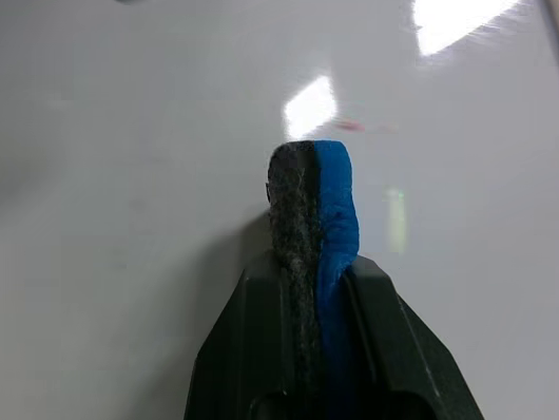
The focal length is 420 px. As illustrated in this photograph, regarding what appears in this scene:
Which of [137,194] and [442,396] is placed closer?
[442,396]

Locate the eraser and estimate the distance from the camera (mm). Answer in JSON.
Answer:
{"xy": [322, 208], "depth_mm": 87}

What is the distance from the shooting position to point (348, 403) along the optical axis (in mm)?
65

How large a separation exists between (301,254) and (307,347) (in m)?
0.02

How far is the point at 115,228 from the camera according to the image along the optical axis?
10.9 centimetres

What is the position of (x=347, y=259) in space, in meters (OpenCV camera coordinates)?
(0.013, 0.009, 0.080)

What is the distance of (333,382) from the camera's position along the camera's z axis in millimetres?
66

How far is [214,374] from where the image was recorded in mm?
62

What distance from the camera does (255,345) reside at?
2.38 inches

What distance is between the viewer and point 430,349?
0.06 m

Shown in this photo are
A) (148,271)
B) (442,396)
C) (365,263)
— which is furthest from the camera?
(148,271)

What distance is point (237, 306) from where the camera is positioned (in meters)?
0.07

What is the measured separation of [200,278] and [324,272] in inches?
1.78

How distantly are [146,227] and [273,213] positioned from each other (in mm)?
38

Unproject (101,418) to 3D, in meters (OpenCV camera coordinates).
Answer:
(-0.042, 0.050, 0.096)

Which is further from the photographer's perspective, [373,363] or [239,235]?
[239,235]

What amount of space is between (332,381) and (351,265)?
0.02 metres

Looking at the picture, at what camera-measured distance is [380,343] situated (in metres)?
0.06
